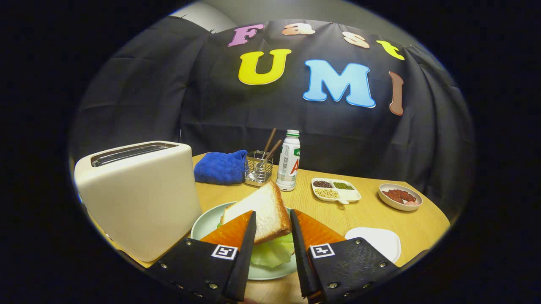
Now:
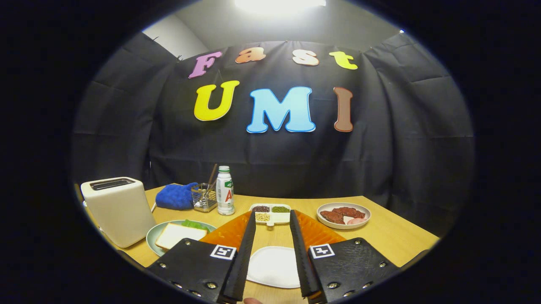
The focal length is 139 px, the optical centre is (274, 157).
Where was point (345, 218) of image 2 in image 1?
[402, 200]
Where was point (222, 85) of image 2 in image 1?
[271, 52]
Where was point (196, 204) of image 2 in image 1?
[248, 177]
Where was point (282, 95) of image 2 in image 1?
[340, 68]
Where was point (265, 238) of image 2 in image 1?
[341, 219]
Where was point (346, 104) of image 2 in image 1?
[399, 89]
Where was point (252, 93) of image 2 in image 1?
[306, 62]
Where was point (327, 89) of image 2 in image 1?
[382, 72]
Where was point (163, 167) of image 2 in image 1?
[197, 134]
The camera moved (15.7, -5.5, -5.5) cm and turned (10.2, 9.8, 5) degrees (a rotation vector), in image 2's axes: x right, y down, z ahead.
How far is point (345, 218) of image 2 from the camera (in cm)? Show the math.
In image 1: (402, 200)
Lens distortion: too large to triangulate
Depth ≈ 40.5 cm
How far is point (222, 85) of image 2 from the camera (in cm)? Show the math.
In image 1: (271, 52)
Lens distortion: too large to triangulate
Depth ≈ 74.9 cm
